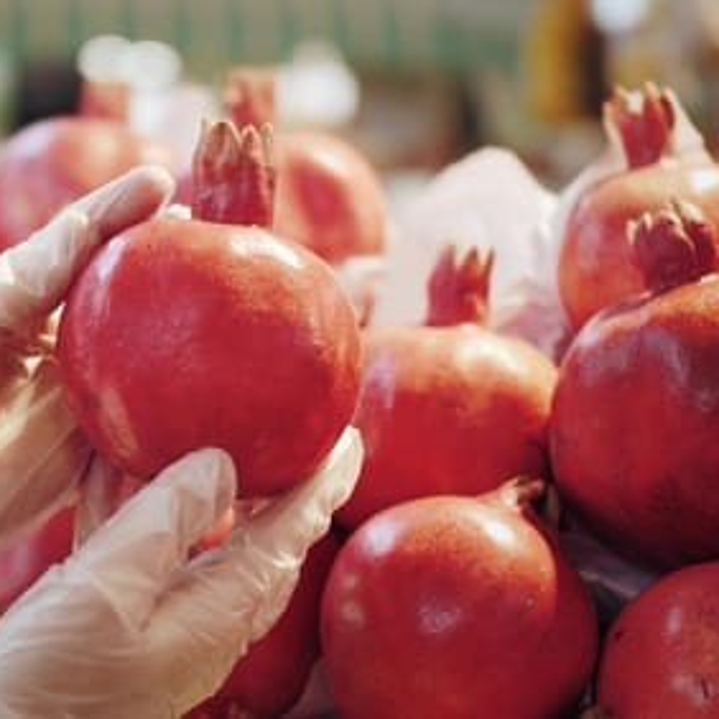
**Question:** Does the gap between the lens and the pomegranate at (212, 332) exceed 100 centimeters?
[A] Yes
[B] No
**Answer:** B

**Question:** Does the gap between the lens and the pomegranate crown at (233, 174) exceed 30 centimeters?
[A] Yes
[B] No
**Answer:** A

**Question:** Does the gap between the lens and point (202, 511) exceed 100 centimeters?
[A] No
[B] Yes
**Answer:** A

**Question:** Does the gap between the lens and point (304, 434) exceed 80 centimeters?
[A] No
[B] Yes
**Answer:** A

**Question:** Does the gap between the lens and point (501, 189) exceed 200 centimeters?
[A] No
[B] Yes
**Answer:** A

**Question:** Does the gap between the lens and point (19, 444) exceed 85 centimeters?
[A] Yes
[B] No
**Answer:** B

